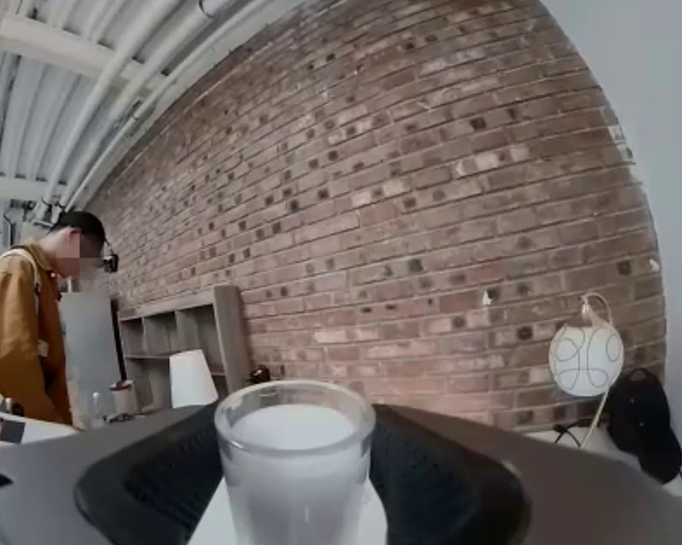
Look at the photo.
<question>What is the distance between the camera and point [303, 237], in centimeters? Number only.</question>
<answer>89.0</answer>
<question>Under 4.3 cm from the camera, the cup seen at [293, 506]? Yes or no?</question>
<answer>no</answer>
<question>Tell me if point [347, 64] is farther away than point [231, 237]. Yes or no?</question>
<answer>no</answer>
